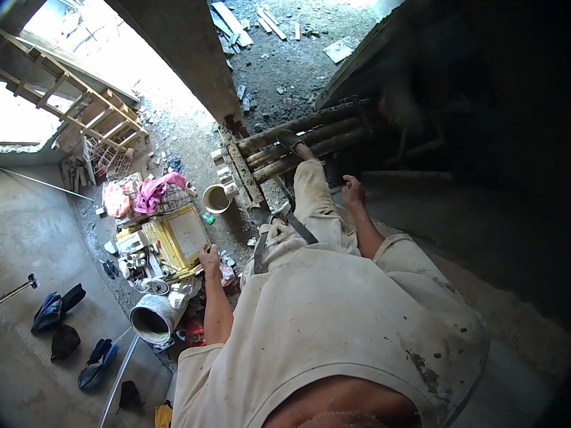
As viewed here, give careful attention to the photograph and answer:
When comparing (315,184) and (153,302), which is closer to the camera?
(315,184)

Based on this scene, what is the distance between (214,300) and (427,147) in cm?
229.0

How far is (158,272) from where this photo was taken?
2149mm

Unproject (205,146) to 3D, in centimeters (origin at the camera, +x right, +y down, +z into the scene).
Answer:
(-103.0, -87.8, 262.2)

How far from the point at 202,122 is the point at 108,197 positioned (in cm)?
155.5

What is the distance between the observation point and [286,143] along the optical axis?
1231mm

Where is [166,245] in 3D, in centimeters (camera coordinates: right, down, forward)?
(-129.6, 34.4, 213.0)

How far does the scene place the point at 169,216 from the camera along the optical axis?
2211 mm

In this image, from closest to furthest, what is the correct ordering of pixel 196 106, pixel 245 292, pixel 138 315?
pixel 245 292, pixel 138 315, pixel 196 106

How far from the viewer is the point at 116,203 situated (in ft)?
5.871

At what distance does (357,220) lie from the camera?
1.777 feet

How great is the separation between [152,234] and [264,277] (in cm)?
220.4

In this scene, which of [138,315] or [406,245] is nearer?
[406,245]

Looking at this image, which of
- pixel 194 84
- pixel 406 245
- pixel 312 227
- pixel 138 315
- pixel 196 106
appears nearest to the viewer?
pixel 406 245

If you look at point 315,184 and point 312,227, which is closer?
point 312,227

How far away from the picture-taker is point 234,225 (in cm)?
278.3

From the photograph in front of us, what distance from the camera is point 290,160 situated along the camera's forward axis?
1.272m

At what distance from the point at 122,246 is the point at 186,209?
922 mm

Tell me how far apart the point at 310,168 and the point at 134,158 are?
2.928 metres

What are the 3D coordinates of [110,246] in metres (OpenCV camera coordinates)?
(-2.664, 0.484, 2.535)

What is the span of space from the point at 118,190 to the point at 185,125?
1272 millimetres

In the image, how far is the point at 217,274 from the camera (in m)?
0.562

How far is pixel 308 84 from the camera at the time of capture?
2718 millimetres
